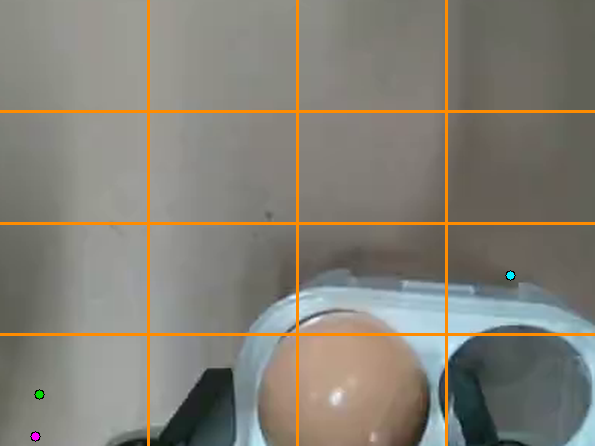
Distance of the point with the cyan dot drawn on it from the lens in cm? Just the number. 17.7
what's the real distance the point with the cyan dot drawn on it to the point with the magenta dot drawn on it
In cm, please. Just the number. 16.7
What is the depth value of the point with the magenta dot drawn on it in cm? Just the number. 21.5
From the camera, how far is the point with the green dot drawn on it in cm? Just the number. 21.3
